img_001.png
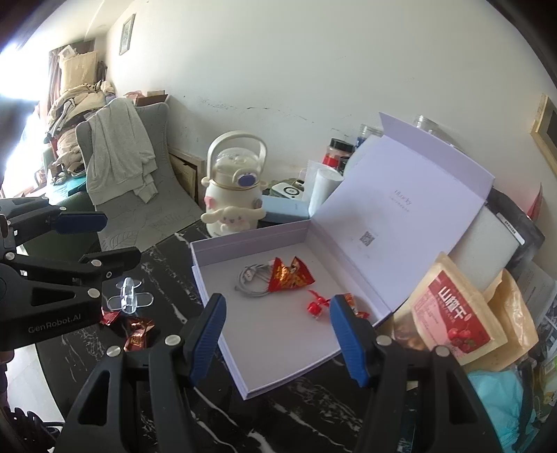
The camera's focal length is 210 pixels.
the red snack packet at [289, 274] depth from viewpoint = 31.8 cm
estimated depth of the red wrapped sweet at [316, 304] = 29.9 cm
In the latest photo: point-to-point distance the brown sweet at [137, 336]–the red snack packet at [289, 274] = 23.7 cm
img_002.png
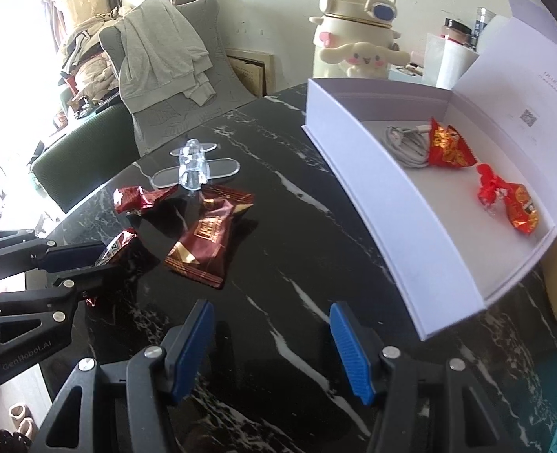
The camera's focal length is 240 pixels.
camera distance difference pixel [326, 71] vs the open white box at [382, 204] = 9.5 cm
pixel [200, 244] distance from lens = 15.1 cm
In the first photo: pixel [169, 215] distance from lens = 83.4 cm
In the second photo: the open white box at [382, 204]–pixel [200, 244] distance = 12.0 cm
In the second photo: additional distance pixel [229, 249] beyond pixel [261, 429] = 6.5 cm
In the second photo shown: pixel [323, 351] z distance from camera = 12.1 cm
